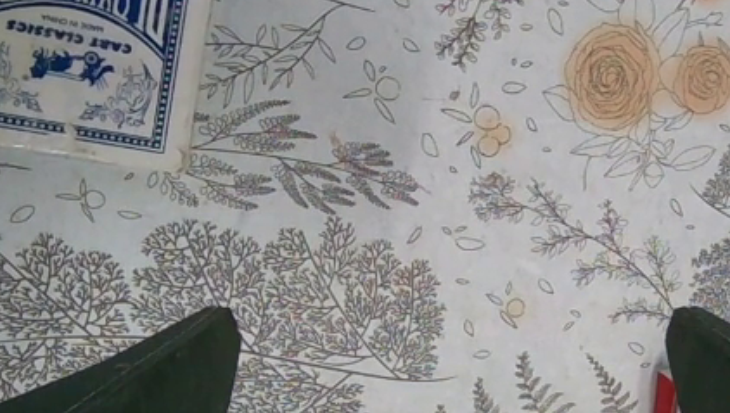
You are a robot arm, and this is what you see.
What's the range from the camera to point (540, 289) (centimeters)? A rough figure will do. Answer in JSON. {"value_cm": 28}
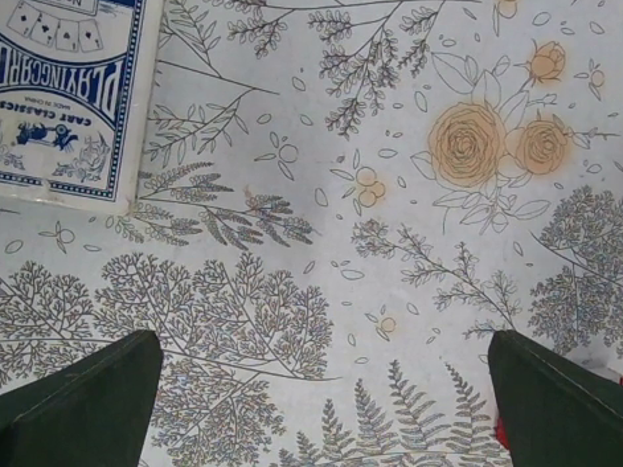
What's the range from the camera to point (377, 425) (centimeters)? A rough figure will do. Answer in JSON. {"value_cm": 28}
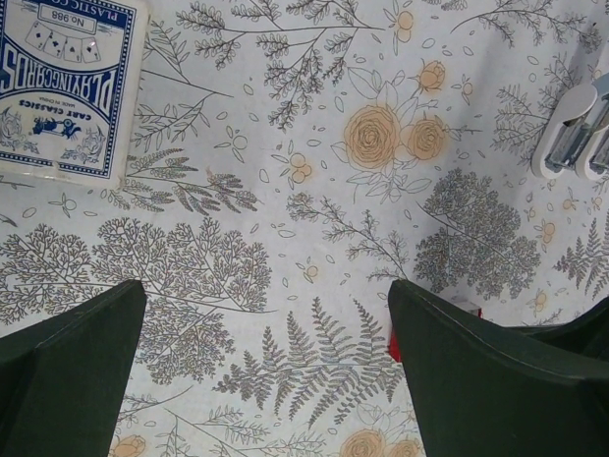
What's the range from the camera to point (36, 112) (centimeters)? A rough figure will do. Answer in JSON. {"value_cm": 18}
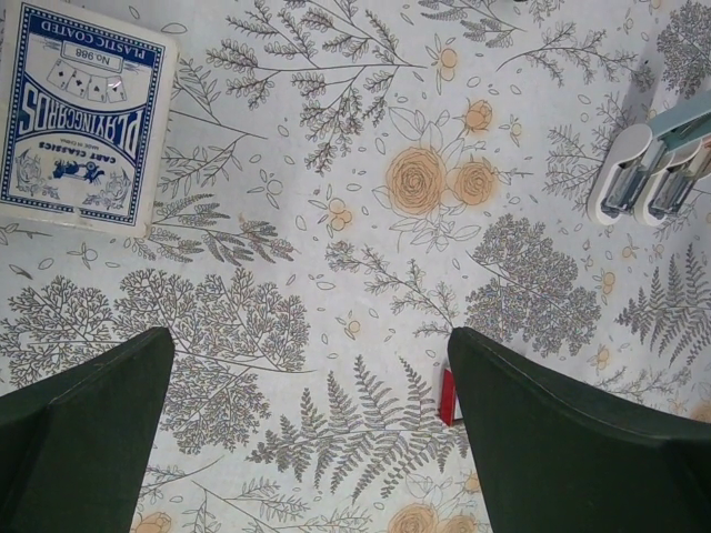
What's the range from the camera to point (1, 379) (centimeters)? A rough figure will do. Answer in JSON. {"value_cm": 21}
